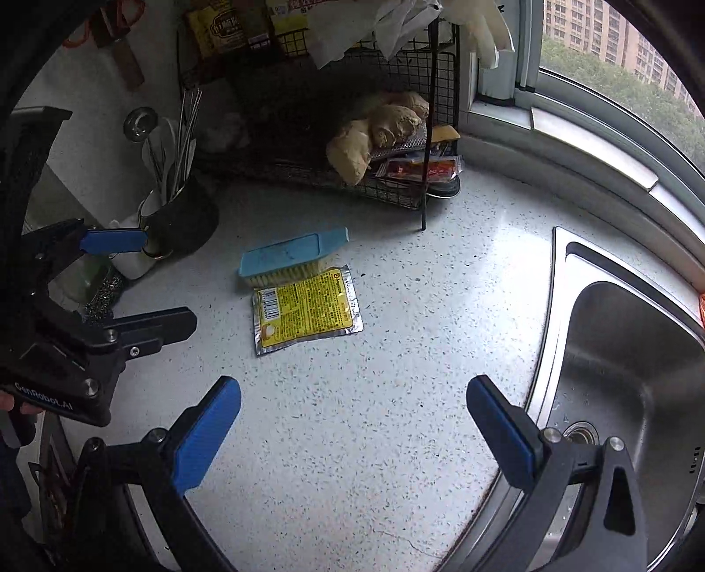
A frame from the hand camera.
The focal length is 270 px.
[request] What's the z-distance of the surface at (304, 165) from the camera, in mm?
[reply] Close to 279 mm.
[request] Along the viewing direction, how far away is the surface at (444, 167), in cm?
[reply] 22 cm or so.
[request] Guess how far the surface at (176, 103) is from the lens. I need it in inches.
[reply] Depth: 10 in.
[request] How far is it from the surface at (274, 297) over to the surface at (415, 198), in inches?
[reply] Close to 7 in.
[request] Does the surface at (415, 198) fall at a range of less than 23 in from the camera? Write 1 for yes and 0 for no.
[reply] 1
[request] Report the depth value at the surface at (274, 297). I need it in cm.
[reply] Close to 25 cm.
